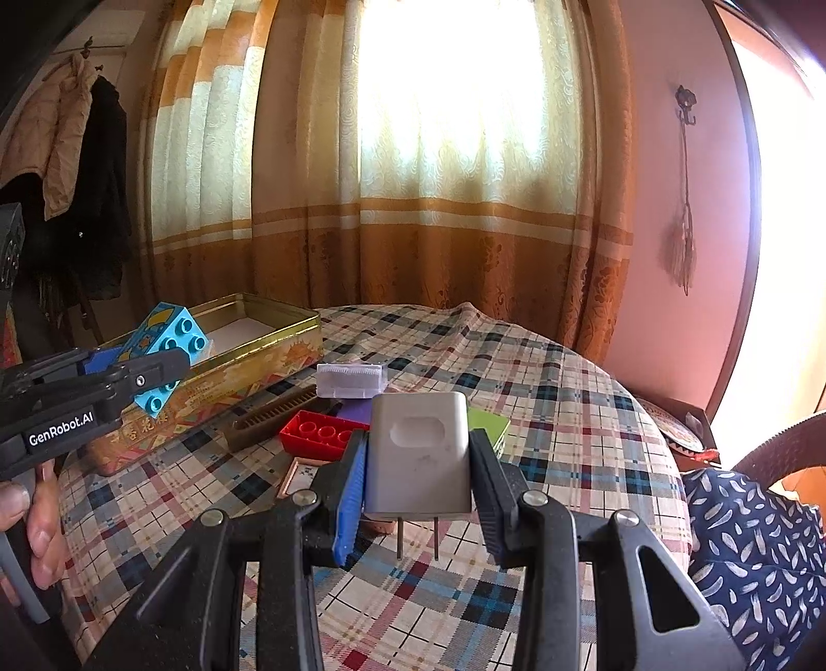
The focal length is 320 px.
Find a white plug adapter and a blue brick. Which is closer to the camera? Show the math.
White plug adapter: at (418, 456), depth ~ 10.4 cm
Blue brick: at (171, 340), depth ~ 14.1 cm
Comparison: 10.4 < 14.1
Closer to the camera: white plug adapter
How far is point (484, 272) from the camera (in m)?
0.664
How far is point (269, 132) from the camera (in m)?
0.613
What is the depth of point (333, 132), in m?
0.662
